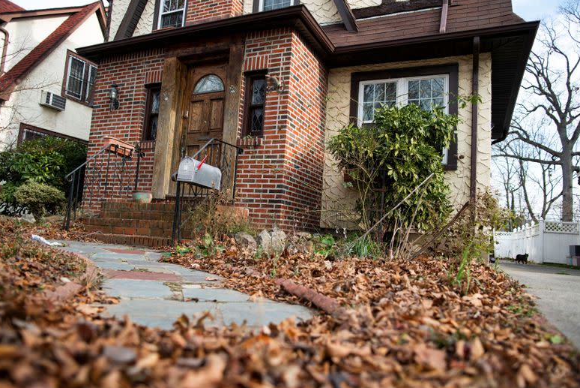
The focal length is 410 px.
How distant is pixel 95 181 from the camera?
7568 mm

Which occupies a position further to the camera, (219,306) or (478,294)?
(478,294)

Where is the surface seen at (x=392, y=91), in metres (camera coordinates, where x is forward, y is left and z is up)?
(7.09, -1.78, 1.79)

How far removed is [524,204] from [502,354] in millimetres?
34382

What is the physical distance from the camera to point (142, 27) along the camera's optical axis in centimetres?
894

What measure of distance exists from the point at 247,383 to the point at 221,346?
1.22ft

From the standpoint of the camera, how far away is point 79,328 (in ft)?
4.29

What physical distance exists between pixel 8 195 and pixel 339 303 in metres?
8.02

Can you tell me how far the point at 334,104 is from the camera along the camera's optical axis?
24.2 ft

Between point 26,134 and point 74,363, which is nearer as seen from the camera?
point 74,363

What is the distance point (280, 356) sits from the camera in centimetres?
134

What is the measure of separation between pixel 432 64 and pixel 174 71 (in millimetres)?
4380

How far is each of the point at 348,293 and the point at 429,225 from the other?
342 centimetres

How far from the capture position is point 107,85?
25.2ft

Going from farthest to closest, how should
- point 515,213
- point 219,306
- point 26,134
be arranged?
point 26,134 > point 515,213 > point 219,306

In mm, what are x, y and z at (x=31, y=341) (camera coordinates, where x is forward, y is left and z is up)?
(1148, 733, -416)

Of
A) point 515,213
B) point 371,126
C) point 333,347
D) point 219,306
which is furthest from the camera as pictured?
point 371,126

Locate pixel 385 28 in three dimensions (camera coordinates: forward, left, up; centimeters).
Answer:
(705, -166, 287)

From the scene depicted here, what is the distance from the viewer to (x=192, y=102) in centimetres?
726

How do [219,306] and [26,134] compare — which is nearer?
[219,306]

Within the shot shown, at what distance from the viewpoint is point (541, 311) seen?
7.80 ft

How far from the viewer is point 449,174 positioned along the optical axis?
253 inches

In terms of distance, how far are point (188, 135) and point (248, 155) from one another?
1.52 metres
